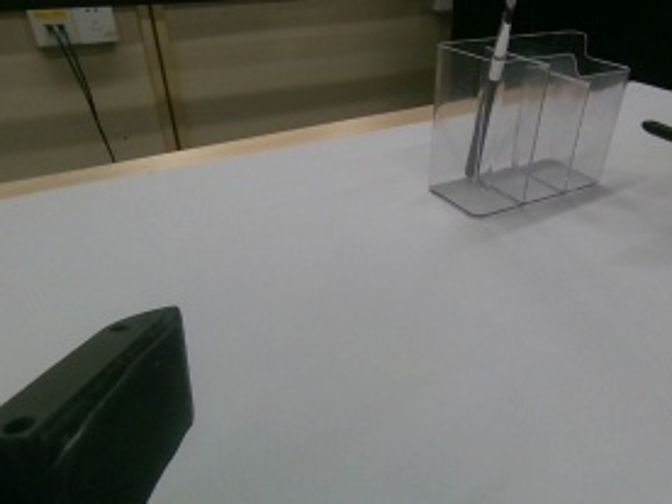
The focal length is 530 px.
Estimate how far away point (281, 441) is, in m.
0.202
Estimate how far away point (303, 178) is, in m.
0.405
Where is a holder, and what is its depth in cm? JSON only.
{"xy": [536, 127], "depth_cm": 33.8}
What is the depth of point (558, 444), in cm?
20.4
